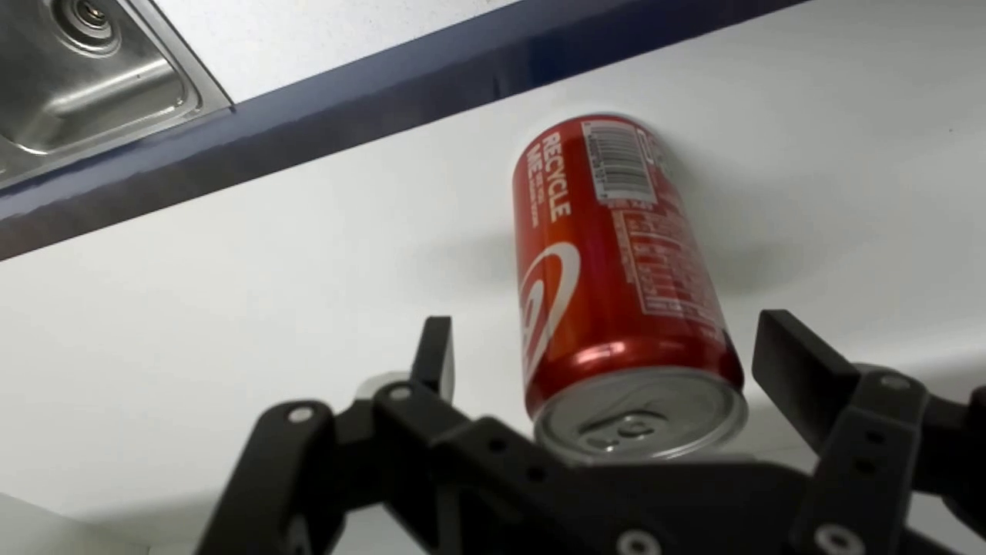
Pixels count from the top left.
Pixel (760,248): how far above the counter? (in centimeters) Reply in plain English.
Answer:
Its height is 0 centimetres.
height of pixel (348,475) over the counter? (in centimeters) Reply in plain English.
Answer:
Its height is 12 centimetres.
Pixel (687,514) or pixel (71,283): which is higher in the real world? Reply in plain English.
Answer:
It's pixel (687,514).
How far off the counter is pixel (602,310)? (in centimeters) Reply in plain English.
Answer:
Its height is 8 centimetres.
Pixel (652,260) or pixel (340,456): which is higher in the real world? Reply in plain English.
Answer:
Pixel (340,456) is higher.
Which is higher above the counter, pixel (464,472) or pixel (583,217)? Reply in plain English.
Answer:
Pixel (464,472) is higher.
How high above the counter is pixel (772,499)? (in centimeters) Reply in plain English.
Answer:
It's 14 centimetres up.
